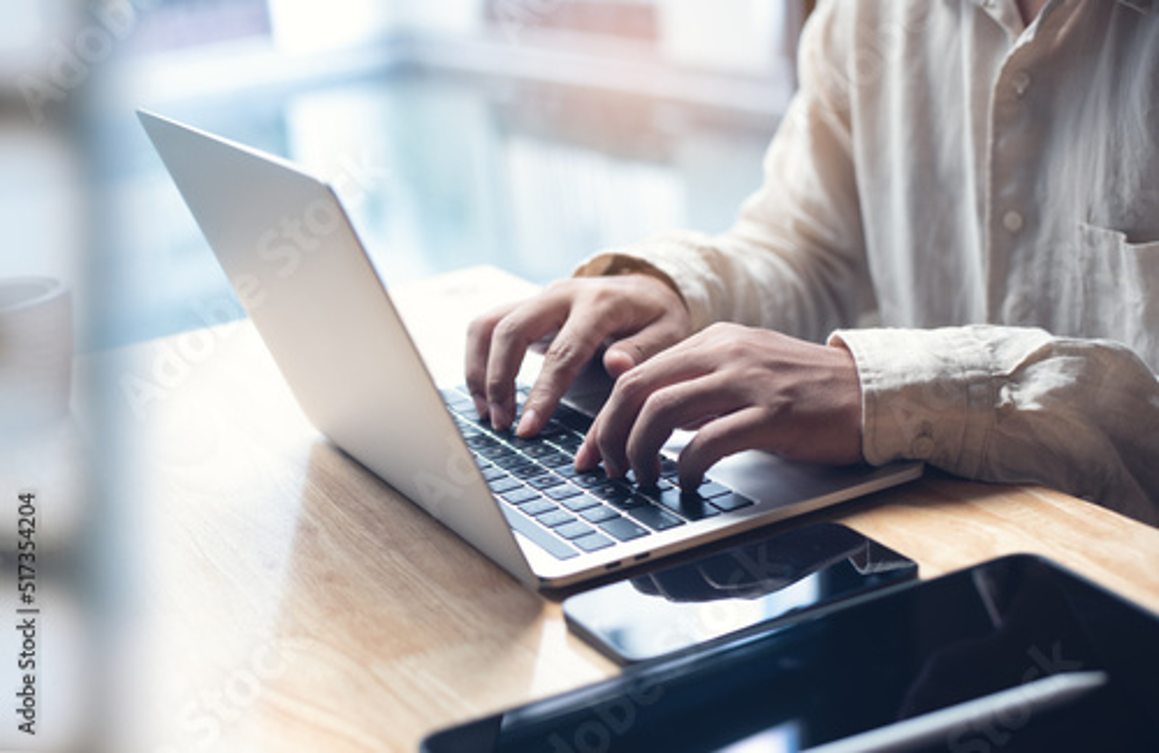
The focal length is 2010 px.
Depth estimate for the laptop keyboard, please.
100.5 cm.
Width of the shirt cuff at pixel (x=923, y=395) please.
9.1 cm.
If I'm looking through this camera, how far away is the smartphone?
90.2 cm.
What's the physical length of the smartphone?
15.5 cm.
How far is the laptop keyboard at pixel (x=573, y=492) to the smartphone at pixel (x=735, y=594)?
13.2 cm.
Tell me how far into the scene the laptop at pixel (x=432, y=418) sits, measured from the camera.
91.2 cm.
